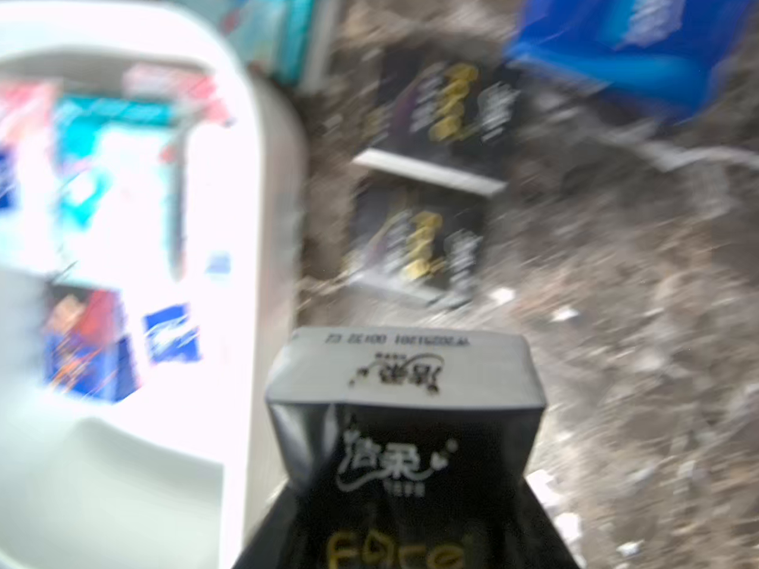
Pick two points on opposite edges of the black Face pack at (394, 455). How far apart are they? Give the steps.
Physical span ≈ 3.8 cm
Edge pixels: (283, 455), (529, 455)
Span in pixels = 529 − 283 = 246 px
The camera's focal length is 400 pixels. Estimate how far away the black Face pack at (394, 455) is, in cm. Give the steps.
Depth = focal length × physical span / span in pixels = 400 × 3.8 / 246 = 6.2 cm
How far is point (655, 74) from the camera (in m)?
0.143
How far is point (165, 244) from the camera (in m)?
0.160
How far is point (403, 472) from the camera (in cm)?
6.1
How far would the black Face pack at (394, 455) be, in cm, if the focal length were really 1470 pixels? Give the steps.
Depth = focal length × physical span / span in pixels = 1470 × 3.8 / 246 = 22.7 cm
